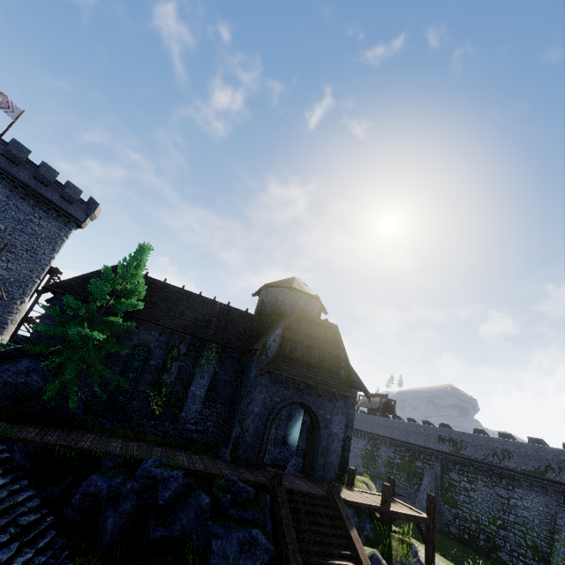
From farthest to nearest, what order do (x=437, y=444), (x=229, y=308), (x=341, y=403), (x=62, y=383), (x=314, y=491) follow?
(x=437, y=444)
(x=229, y=308)
(x=341, y=403)
(x=314, y=491)
(x=62, y=383)

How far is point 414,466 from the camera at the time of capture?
36719mm

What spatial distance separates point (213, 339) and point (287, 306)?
20.8 ft

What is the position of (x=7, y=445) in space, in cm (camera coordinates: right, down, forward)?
(-900, 533, 925)

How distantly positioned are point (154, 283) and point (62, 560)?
1438 centimetres

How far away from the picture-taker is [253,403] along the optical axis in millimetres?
15570

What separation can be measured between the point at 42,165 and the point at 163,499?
31554 mm

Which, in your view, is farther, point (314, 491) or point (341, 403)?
point (341, 403)

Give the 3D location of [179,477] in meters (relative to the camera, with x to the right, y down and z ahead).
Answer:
(-3.67, 6.96, 10.09)

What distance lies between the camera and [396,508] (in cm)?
1524

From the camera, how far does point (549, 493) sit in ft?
80.0

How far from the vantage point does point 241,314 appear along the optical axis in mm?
21281

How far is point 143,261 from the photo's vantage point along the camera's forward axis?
1597cm

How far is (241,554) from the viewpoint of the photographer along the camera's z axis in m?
9.27

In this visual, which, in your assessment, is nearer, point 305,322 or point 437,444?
point 305,322

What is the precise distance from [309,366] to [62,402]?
40.5 ft

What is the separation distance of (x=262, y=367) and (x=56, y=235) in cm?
2736

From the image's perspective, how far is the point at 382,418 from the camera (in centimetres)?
4400

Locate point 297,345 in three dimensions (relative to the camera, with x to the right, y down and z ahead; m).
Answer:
(0.91, 3.95, 17.67)

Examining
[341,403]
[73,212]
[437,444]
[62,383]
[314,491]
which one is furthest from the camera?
[437,444]

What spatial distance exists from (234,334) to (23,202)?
24663 mm

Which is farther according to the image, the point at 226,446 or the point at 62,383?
the point at 226,446

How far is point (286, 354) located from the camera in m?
17.1
